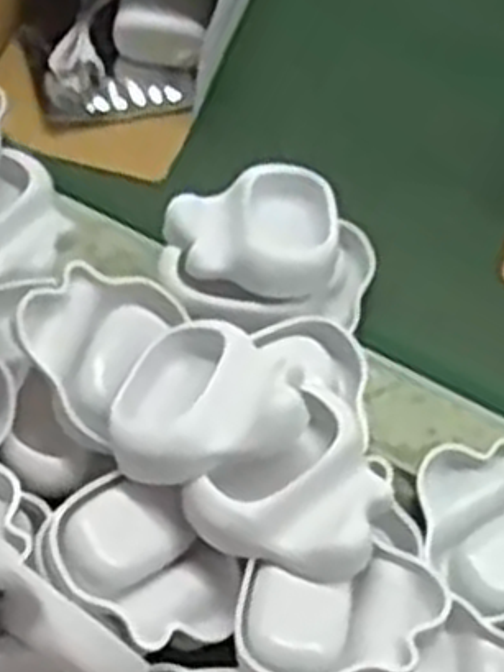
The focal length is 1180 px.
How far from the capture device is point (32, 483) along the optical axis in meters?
0.400

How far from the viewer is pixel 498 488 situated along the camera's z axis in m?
0.412

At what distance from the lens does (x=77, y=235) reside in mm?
473

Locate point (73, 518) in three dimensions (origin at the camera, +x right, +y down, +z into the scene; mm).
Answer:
(-57, 58, 373)

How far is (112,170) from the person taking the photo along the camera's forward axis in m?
0.491

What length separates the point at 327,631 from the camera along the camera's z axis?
0.357 meters

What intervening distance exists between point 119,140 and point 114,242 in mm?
50

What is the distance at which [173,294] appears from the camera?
0.422 m

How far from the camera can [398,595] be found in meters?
0.367

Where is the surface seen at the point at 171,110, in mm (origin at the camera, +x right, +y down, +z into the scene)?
(-35, -98, 514)

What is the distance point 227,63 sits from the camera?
0.537 meters

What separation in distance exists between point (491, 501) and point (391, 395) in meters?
0.056

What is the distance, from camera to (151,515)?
15.00 inches

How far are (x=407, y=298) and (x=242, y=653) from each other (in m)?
0.228

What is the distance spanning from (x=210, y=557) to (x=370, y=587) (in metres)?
0.055

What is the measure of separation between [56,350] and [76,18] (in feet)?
0.650

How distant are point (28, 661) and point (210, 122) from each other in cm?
25.7

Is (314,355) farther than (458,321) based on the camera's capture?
No

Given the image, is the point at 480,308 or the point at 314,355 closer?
the point at 314,355

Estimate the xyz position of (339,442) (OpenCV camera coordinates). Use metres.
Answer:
(0.028, 0.034, 0.376)
